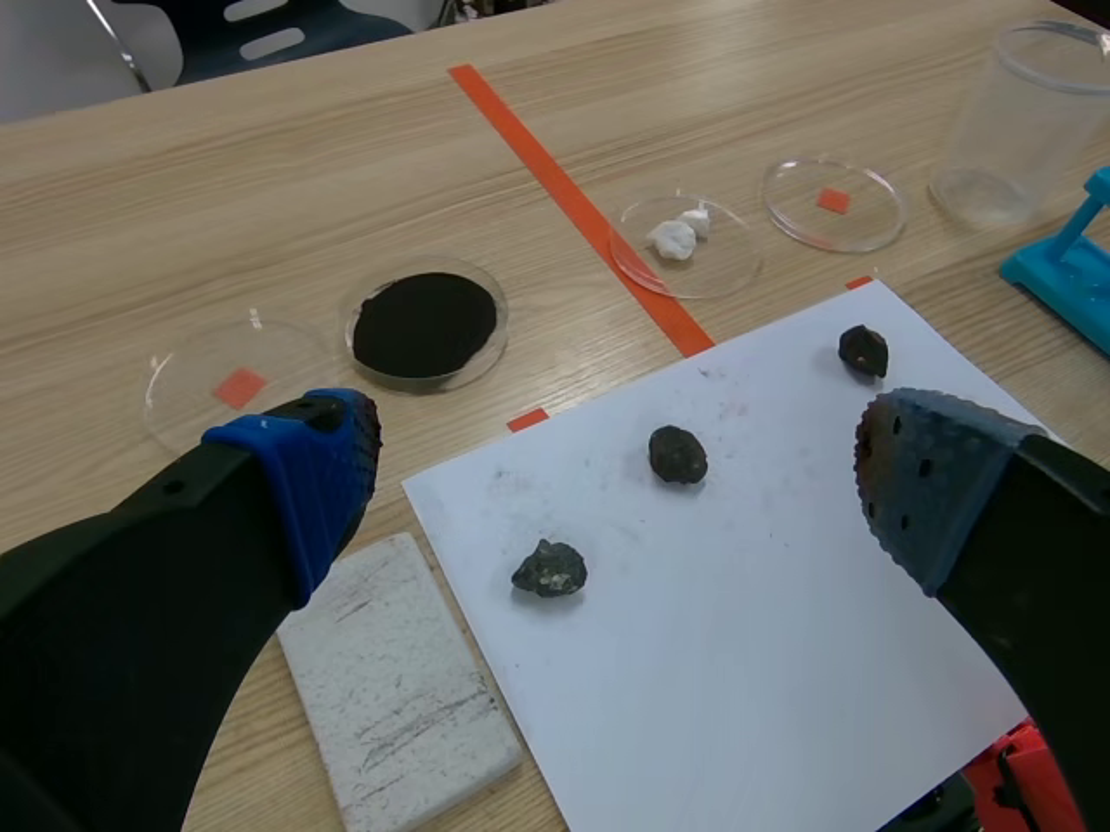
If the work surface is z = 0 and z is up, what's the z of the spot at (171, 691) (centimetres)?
19
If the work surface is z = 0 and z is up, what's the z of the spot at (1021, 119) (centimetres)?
7
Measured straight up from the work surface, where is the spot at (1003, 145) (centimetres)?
5
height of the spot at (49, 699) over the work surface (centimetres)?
21
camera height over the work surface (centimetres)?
27
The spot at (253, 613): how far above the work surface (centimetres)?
18
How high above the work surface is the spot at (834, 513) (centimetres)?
0
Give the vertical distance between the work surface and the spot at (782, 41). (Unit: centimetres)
0
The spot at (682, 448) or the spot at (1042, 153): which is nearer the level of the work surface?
spot at (682, 448)
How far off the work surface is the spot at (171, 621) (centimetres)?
20
